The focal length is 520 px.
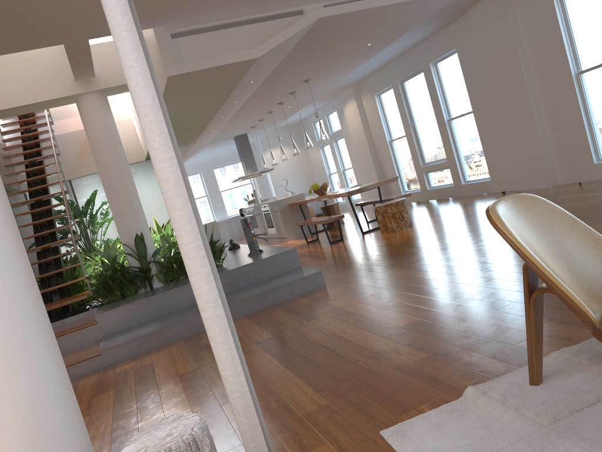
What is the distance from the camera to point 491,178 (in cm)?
826

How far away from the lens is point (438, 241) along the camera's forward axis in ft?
18.4

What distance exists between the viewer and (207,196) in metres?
14.8

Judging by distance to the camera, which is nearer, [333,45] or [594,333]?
[594,333]

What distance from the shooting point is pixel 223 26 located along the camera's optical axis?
5.03 m

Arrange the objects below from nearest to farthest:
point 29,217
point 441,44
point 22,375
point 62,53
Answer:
point 22,375, point 62,53, point 441,44, point 29,217

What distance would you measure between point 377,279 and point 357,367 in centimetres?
195

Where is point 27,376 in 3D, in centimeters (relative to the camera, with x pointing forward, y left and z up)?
(156, 82, -45)

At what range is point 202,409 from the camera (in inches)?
109

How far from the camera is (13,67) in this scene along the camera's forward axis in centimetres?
529

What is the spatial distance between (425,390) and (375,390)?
0.81 feet

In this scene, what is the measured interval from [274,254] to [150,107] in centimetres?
375

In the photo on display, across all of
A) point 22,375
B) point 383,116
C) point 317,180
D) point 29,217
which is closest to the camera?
point 22,375

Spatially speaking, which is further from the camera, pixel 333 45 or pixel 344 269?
pixel 333 45

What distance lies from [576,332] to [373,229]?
5703mm

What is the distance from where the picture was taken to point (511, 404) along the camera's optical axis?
1892 millimetres

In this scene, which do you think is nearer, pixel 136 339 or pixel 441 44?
pixel 136 339

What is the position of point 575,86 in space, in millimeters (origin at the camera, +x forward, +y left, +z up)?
(6378, -3355, 1708)

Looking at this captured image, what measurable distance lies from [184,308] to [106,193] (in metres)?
1.59

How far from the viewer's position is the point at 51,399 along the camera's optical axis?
1.60m

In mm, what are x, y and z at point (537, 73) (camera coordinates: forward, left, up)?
(6842, -3098, 2002)

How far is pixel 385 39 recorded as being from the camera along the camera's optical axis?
6.93m

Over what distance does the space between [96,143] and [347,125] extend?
7.35 meters
